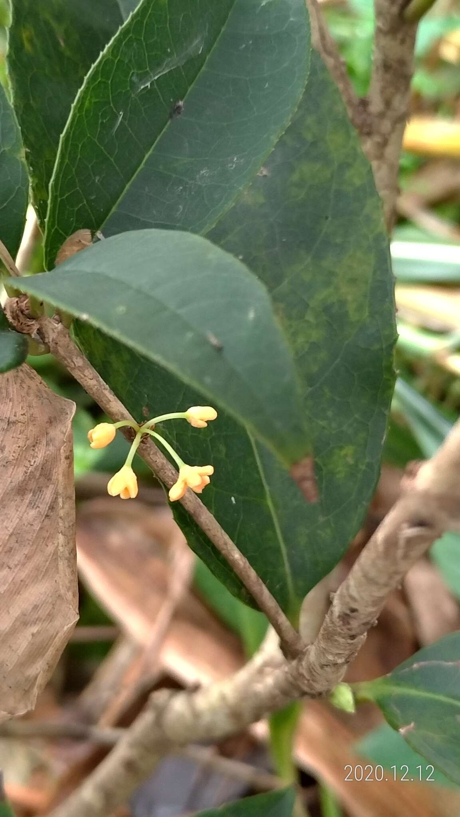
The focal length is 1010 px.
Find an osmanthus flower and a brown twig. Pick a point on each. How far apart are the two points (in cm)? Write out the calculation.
Osmanthus flower: pixel (127, 473), depth ≈ 16.6 cm
Brown twig: pixel (168, 478), depth ≈ 17.5 cm
Difference in the image plane ≈ 0.6 cm
Depth difference = 17.5 - 16.6 = 0.9 cm
Total distance = √(difference in the image plane² + depth difference²) = √(0.6² + 0.9²) = 1.1 cm
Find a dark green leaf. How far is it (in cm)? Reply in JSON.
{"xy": [324, 344], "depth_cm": 20.5}
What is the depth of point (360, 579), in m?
0.17
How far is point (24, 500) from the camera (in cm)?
17.1
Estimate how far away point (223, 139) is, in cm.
17.5
